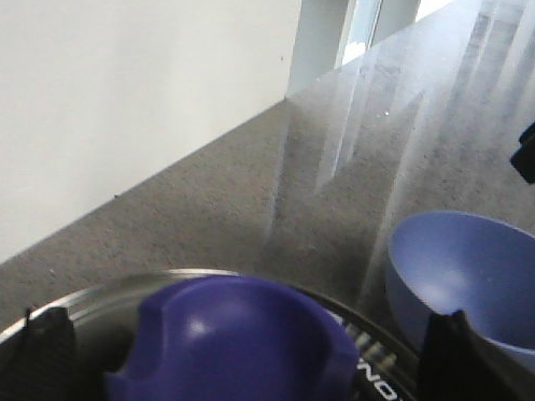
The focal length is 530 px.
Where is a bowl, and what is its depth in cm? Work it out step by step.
Pixel: (231, 385)
Opposite edges: (106, 376), (352, 376)
Size in the image = 352 - 106 = 246 px
True size ≈ 5.8 cm
Distance from the camera = focal length · true size / size in the image = 530 · 5.8 / 246 = 12.5 cm
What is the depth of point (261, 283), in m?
0.149
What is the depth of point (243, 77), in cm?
63.5
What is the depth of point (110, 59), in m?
0.426
